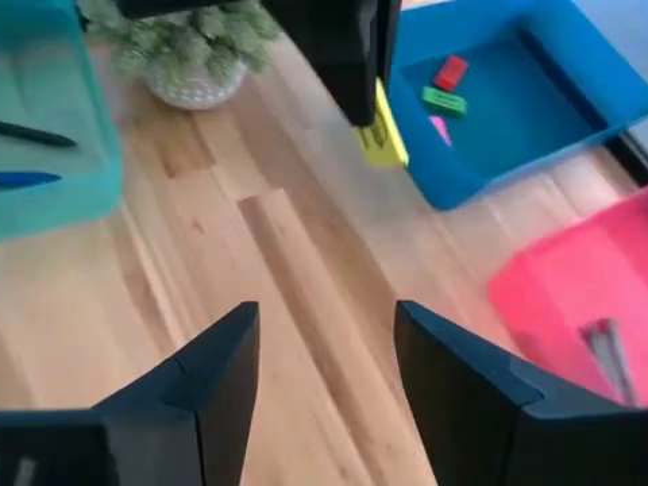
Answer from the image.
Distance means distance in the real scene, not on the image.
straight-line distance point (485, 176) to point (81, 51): 39.3 centimeters
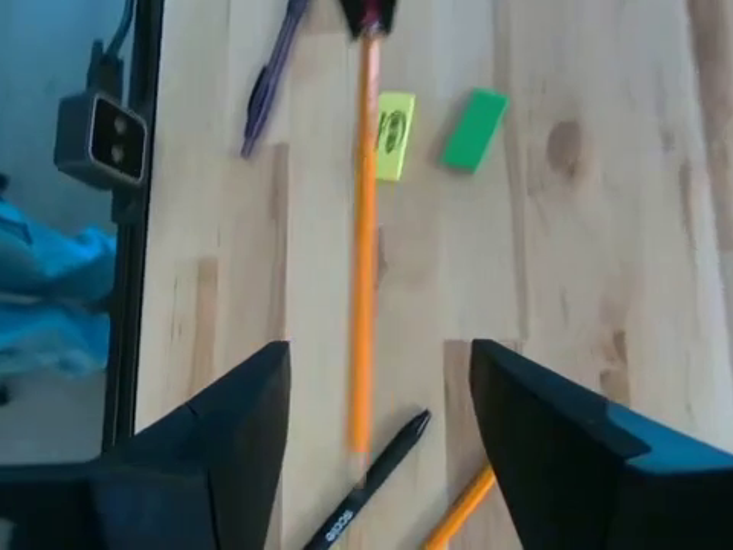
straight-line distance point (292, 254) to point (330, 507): 13.9 centimeters
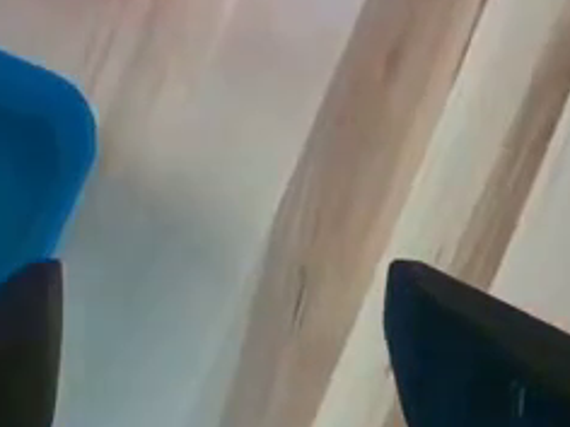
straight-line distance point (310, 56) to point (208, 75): 3.9 centimeters
